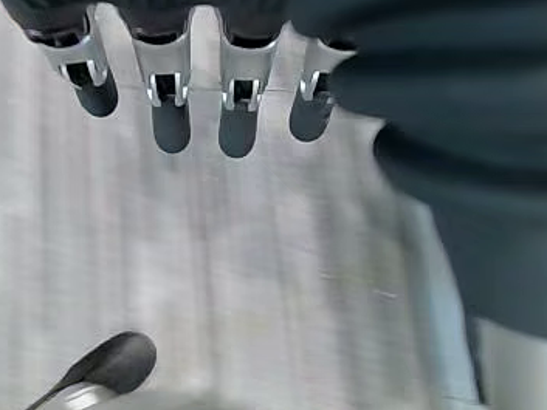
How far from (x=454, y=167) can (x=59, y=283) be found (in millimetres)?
518

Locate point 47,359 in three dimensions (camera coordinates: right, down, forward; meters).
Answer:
(-0.237, 0.163, 0.486)

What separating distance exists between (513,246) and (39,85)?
593 millimetres

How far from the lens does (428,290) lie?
665 mm

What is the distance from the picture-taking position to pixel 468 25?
0.174ft

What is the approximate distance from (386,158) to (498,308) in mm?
28

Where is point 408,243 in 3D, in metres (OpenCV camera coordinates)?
(0.176, 0.051, 0.673)

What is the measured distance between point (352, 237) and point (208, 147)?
0.220m

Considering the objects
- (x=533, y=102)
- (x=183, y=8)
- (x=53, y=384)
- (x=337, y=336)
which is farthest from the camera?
(x=337, y=336)

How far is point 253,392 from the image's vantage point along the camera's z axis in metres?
0.552

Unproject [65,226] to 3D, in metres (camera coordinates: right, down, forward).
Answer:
(-0.234, 0.024, 0.525)

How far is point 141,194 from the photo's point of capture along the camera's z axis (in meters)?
0.563

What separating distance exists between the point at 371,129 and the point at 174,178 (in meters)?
0.289

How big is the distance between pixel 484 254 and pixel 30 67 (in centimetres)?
60.3

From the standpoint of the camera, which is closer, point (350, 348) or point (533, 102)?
point (533, 102)

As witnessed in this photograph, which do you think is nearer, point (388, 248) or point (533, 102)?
point (533, 102)

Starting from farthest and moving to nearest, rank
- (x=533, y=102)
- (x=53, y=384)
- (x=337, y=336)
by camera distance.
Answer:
(x=337, y=336), (x=53, y=384), (x=533, y=102)

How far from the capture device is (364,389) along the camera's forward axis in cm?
60.2

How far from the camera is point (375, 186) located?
0.678 meters

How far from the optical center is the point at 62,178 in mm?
536

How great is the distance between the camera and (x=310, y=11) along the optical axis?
0.067 m

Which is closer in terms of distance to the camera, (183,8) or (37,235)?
(183,8)

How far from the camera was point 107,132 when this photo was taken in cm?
56.6
